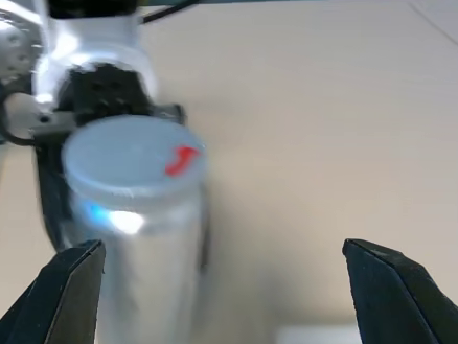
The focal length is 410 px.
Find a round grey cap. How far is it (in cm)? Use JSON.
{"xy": [122, 160], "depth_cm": 13.8}
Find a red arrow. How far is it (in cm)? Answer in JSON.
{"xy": [185, 153], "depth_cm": 14.2}
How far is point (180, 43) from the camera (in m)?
0.579
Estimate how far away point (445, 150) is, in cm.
41.8
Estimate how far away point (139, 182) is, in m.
0.132
